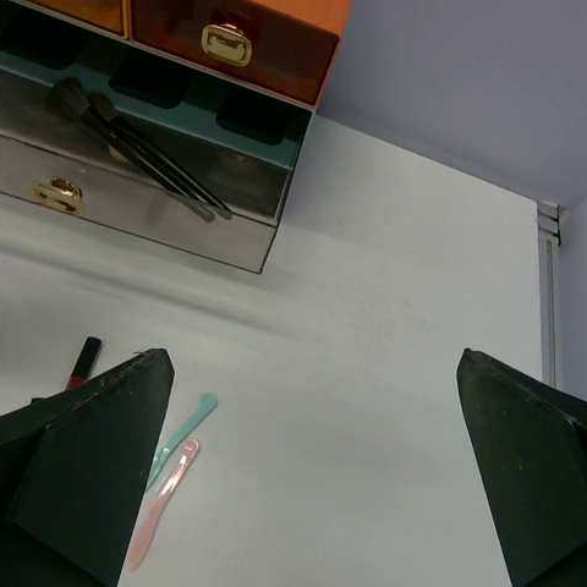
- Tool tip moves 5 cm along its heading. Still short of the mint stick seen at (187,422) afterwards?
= Yes
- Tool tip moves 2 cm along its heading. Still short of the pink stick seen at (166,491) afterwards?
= Yes
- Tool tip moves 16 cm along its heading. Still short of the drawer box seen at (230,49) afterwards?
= Yes
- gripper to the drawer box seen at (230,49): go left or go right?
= left
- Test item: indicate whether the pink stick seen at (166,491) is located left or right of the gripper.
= left
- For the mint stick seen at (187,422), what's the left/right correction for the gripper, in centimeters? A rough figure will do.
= 11 left
